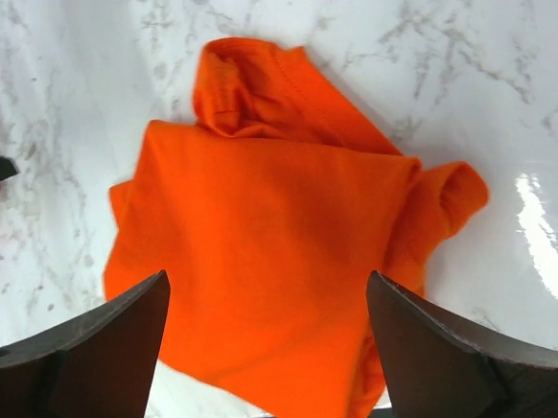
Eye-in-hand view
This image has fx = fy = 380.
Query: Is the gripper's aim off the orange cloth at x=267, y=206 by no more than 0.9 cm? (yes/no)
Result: no
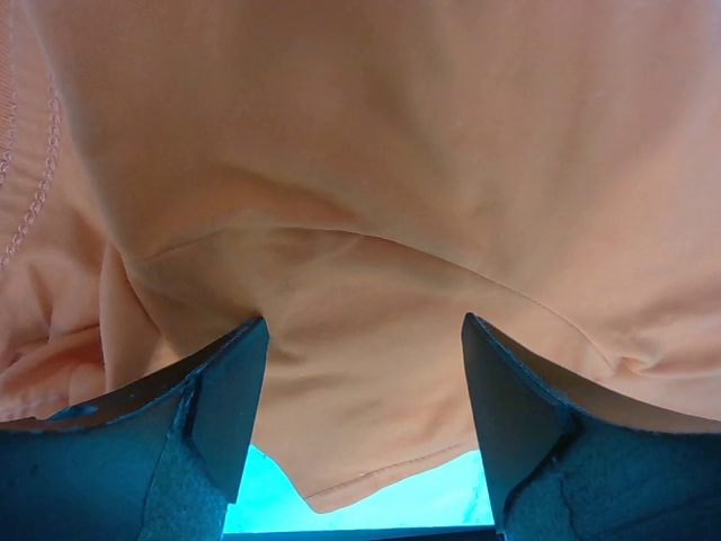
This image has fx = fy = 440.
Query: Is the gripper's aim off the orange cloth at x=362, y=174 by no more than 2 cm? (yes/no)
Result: no
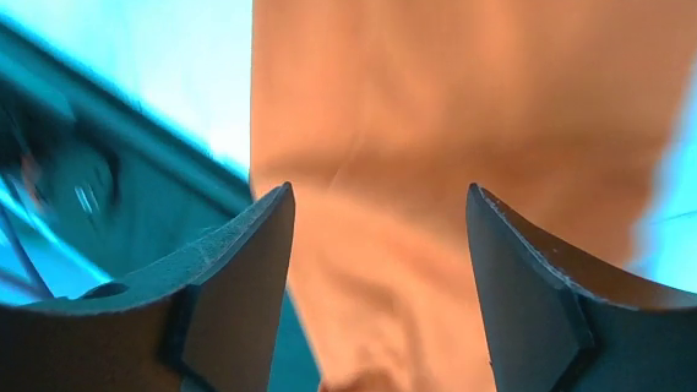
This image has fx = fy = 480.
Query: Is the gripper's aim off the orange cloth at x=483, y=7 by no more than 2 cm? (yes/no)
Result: no
